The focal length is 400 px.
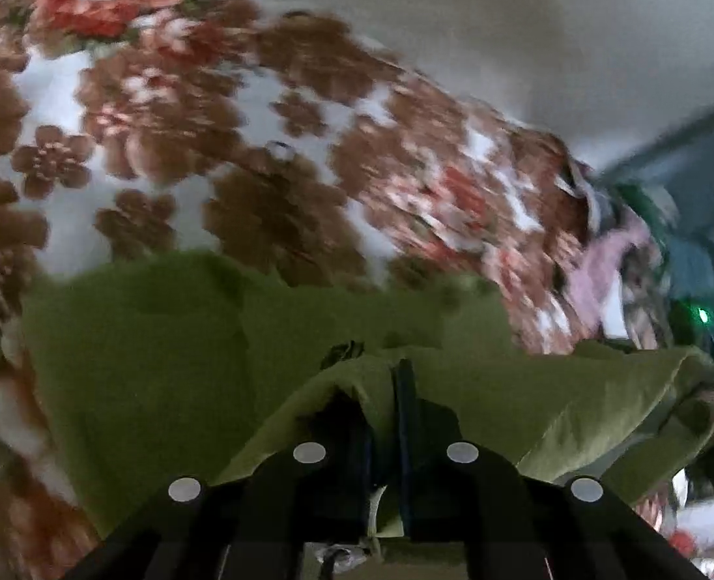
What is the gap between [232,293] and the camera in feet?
1.132

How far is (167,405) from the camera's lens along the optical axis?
278mm

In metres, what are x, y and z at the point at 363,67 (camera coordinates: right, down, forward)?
(0.006, -0.347, 0.559)

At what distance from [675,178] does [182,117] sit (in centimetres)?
162.3

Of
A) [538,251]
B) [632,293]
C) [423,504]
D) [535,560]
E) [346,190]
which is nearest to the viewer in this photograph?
[535,560]

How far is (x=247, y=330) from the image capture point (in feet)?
1.125

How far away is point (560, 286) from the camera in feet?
3.069

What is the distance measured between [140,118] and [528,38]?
674 millimetres

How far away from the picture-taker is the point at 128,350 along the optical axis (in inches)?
10.67

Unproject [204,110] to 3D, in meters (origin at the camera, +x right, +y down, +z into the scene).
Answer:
(-0.180, -0.206, 0.409)

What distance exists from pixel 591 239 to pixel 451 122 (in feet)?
2.053

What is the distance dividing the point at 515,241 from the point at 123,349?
766 millimetres

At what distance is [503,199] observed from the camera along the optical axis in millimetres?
813

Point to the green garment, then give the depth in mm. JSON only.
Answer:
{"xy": [142, 371], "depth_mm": 274}

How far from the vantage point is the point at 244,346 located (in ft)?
1.110

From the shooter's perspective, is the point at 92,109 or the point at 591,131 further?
the point at 591,131

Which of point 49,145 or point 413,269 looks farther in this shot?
point 413,269

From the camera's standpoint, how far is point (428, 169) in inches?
25.63
